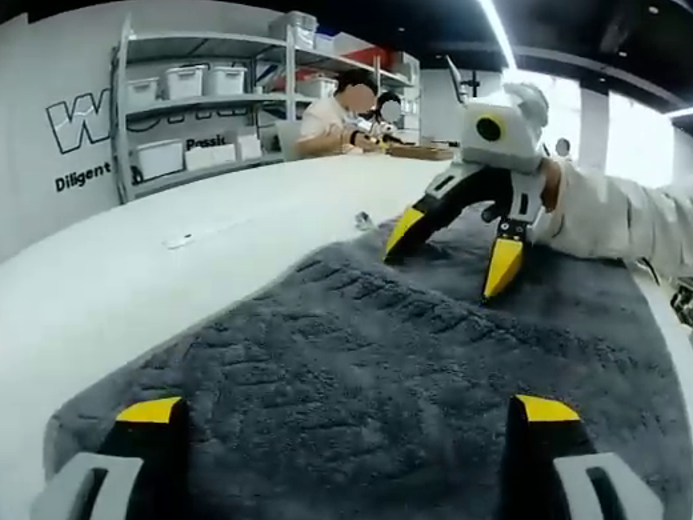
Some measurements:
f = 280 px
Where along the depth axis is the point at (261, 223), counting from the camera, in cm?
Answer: I'd estimate 36 centimetres.
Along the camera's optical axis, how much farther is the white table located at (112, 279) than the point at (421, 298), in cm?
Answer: Roughly 4 centimetres.
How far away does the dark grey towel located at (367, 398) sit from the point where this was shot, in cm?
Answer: The depth is 12 centimetres.
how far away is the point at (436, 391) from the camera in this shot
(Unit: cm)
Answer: The camera is 12 centimetres from the point at (436, 391).
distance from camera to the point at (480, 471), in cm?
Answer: Around 8 centimetres.
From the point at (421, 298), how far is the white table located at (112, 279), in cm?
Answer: Roughly 30 centimetres.
